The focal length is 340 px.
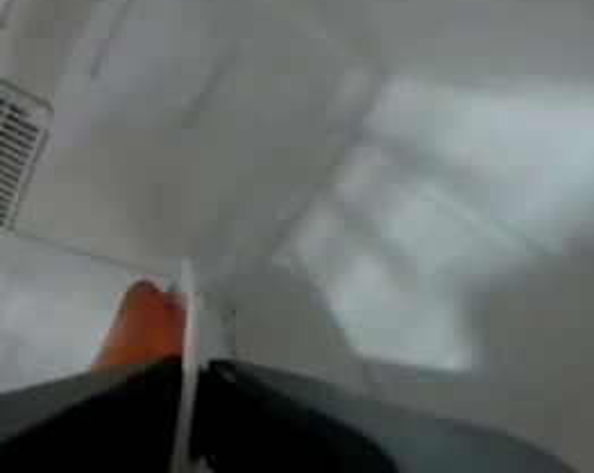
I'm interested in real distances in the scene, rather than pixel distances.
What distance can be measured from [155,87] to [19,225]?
12.6 centimetres

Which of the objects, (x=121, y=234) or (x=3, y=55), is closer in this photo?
(x=3, y=55)

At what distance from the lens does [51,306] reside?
207mm

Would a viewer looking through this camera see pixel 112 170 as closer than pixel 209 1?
No

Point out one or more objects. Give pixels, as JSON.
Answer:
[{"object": "plate", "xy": [187, 431]}]

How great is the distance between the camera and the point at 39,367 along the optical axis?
231 mm

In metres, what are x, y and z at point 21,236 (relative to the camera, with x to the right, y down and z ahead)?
(-0.173, 0.006, 0.174)

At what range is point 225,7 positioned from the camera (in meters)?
0.153

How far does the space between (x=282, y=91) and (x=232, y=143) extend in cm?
4.2

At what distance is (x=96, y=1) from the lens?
0.127 meters

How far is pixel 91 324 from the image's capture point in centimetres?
22.6

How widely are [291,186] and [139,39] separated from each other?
12.8cm

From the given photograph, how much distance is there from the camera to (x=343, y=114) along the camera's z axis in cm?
20.8

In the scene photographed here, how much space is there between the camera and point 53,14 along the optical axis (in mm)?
121

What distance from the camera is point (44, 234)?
17.9cm

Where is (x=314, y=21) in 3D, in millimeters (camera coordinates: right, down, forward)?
(15, -117, 170)

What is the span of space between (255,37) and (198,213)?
112 millimetres
